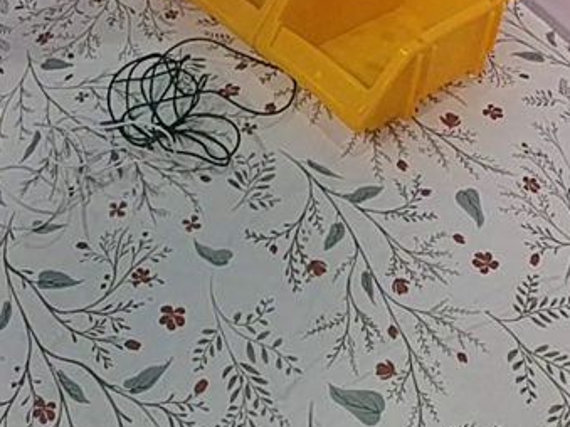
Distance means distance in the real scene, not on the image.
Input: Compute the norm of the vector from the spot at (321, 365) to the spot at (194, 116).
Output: 21.6 centimetres.
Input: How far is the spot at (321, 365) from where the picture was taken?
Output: 31.9 centimetres.
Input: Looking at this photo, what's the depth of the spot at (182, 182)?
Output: 39.6 centimetres.
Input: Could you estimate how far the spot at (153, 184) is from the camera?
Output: 39.6 centimetres.
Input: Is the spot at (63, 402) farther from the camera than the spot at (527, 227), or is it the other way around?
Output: The spot at (527, 227).
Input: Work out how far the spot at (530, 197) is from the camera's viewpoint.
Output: 38.7 centimetres.
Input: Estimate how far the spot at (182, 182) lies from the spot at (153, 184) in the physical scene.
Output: 2.1 centimetres.
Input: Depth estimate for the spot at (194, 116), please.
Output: 43.2 centimetres.
